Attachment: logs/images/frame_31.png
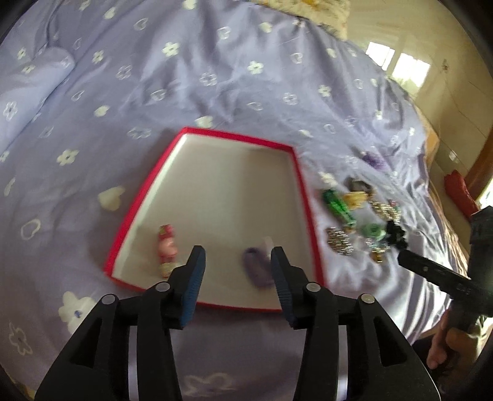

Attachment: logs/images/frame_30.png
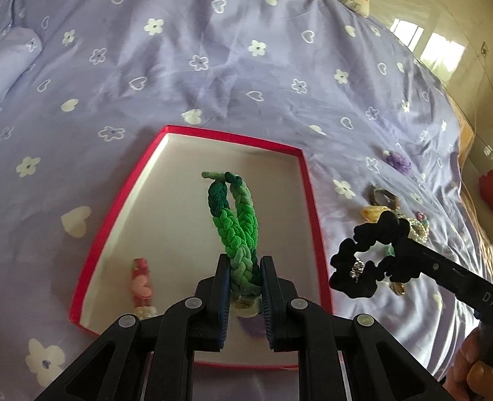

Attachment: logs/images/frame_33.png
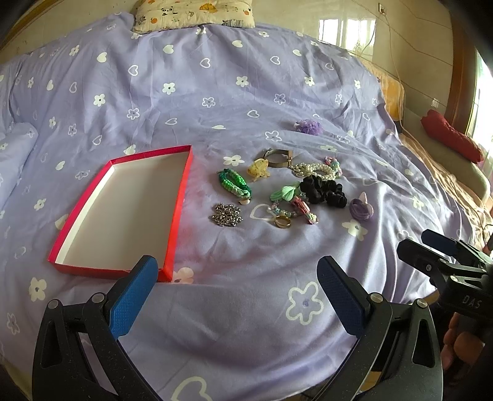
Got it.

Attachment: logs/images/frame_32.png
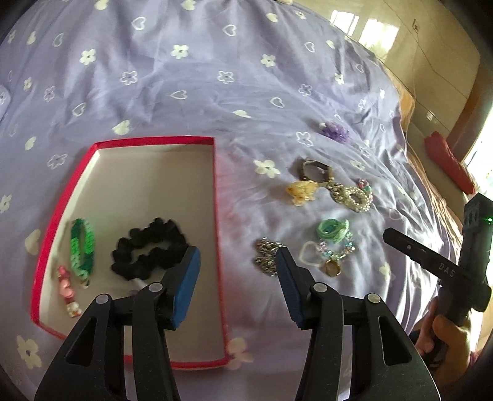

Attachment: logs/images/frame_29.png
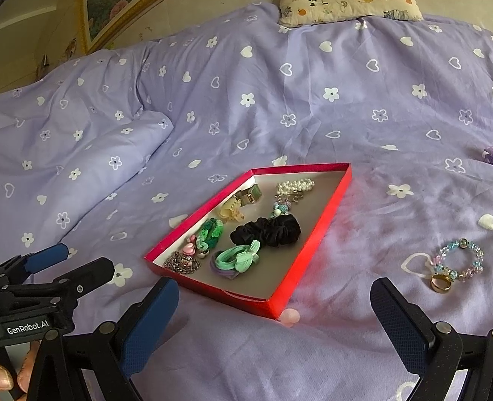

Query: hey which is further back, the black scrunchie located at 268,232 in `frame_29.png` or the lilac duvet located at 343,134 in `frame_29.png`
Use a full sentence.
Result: Measured from the camera, the farther of the black scrunchie located at 268,232 in `frame_29.png` and the lilac duvet located at 343,134 in `frame_29.png` is the lilac duvet.
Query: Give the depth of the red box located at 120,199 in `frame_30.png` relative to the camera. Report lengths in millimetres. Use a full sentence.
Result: The distance from the camera to the red box located at 120,199 in `frame_30.png` comes out to 199 millimeters.
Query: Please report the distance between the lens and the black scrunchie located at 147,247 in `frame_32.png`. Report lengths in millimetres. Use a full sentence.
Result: The range from the camera to the black scrunchie located at 147,247 in `frame_32.png` is 179 millimeters.
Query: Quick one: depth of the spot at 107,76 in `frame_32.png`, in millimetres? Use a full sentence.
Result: From the look of it, the spot at 107,76 in `frame_32.png` is 292 millimeters from the camera.
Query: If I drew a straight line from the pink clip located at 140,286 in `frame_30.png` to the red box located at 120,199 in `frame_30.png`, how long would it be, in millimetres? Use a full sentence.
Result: Measured point to point, the pink clip located at 140,286 in `frame_30.png` and the red box located at 120,199 in `frame_30.png` are 93 millimeters apart.
